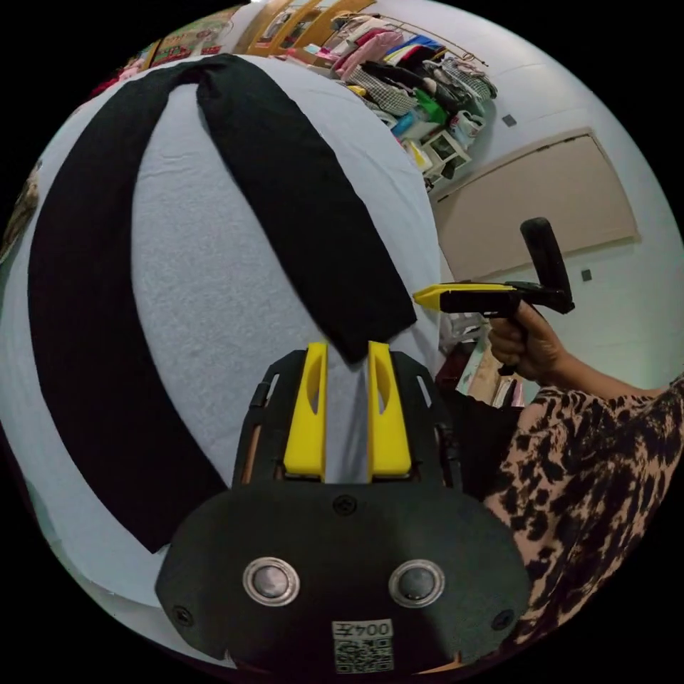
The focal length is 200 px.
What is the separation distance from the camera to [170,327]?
12.2 cm

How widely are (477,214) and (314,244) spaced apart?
2.38 m

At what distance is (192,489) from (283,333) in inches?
6.38

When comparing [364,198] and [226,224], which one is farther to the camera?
[364,198]

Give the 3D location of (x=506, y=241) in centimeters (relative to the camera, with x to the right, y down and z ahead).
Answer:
(169.8, -113.5, 152.1)

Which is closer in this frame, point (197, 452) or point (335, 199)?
point (197, 452)

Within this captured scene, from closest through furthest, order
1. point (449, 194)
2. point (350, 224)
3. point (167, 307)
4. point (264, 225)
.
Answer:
point (167, 307) → point (264, 225) → point (350, 224) → point (449, 194)

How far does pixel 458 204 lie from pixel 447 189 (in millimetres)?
211

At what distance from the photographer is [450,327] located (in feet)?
6.22

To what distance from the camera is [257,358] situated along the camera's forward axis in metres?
0.16

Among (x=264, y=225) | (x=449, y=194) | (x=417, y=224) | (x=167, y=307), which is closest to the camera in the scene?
(x=167, y=307)

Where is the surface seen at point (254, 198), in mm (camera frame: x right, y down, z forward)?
(-94, -155, 159)

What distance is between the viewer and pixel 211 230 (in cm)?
14.0

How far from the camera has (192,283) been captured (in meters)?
0.13

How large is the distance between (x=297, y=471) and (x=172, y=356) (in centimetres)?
13.8

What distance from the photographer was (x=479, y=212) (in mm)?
1538

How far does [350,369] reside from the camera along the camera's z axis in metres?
0.20

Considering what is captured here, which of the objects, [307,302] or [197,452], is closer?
[197,452]

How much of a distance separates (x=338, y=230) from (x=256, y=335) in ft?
0.49

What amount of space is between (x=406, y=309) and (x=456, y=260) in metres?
2.40

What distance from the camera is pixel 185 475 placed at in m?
0.11

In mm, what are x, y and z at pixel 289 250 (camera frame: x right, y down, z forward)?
(-54, -96, 178)

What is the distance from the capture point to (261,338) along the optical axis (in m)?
0.16
